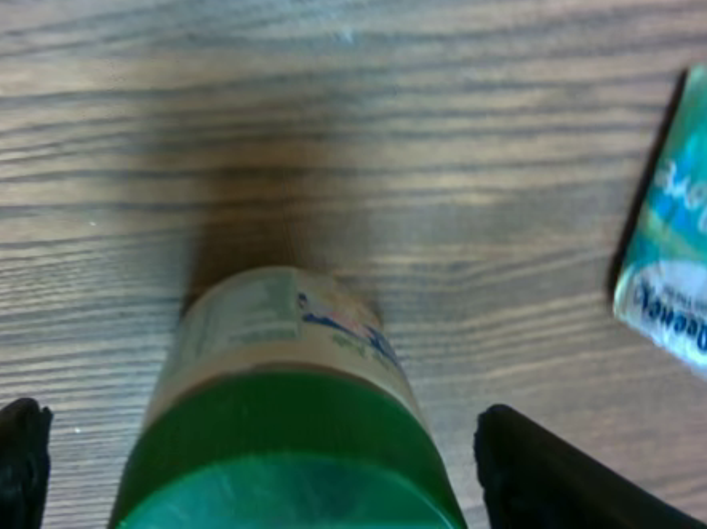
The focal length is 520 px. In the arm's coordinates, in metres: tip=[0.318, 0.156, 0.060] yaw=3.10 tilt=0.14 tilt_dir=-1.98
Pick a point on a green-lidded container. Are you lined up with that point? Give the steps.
Green-lidded container: at (287, 443)
Where the gripper would land: (275, 429)
Gap right in the picture ≈ 0.002 m
Gap up in the picture ≈ 0.007 m, ignoring height (the point only appears below the landing spot because of the viewpoint)
Picture right, in the arm's axes = (cos(yaw), sin(yaw)) = (cos(3.10), sin(3.10)) = (-0.999, 0.042)
Picture up, in the arm's axes = (-sin(yaw), cos(yaw)) = (-0.042, -0.999)
Move = gap right * picture right + gap up * picture up = 0.002 * (-0.999, 0.042) + 0.007 * (-0.042, -0.999) = (-0.002, -0.007) m
New position = tip + move = (0.318, 0.156) + (-0.002, -0.007) = (0.316, 0.149) m
Distance to move = sqrt((-0.002)^2 + (-0.007)^2) = 0.007 m
Lined up (within 0.02 m)? 0.007 < 0.02, so yes
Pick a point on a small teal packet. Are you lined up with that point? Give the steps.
Small teal packet: at (706, 275)
Where the gripper would land: (275, 429)
Gap right in the picture ≈ 0.108 m
Gap up in the picture ≈ 0.016 m
Picture right, in the arm's axes = (cos(yaw), sin(yaw)) = (cos(3.10), sin(3.10)) = (-0.999, 0.042)
Picture up, in the arm's axes = (-sin(yaw), cos(yaw)) = (-0.042, -0.999)
Move = gap right * picture right + gap up * picture up = 0.108 * (-0.999, 0.042) + 0.016 * (-0.042, -0.999) = (-0.109, -0.011) m
New position = tip + move = (0.318, 0.156) + (-0.109, -0.011) = (0.209, 0.145) m
Distance to move = sqrt((-0.109)^2 + (-0.011)^2) = 0.110 m
Lined up (within 0.02 m)? 0.110 >= 0.02, so no
